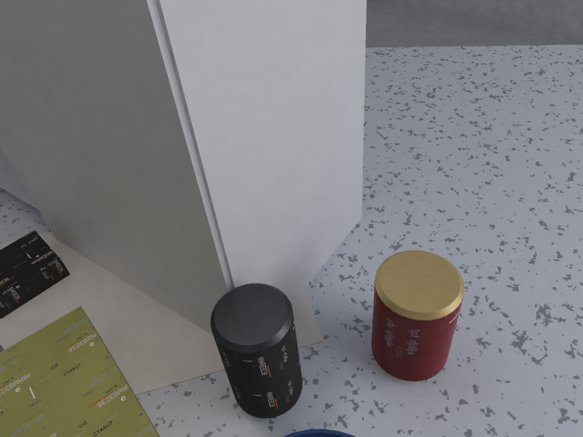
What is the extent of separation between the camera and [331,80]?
0.446m

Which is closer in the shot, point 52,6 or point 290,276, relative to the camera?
point 52,6

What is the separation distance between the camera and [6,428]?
0.419 m

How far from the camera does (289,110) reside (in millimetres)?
407

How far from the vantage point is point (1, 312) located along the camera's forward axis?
0.565 meters

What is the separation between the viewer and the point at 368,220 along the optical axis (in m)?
0.634

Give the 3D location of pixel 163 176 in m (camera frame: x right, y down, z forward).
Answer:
(-0.094, -0.031, 0.373)

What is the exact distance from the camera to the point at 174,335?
0.535 m

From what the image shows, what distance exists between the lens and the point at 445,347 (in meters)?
0.448

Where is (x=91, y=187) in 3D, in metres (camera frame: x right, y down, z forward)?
(-0.185, -0.029, 0.470)

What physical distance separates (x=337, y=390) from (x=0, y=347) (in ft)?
1.181

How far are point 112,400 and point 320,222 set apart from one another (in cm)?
25.9

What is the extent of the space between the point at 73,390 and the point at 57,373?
2.7 cm

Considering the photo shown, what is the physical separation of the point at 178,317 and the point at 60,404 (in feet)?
0.493

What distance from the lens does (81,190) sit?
49.0cm

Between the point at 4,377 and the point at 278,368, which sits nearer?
the point at 278,368
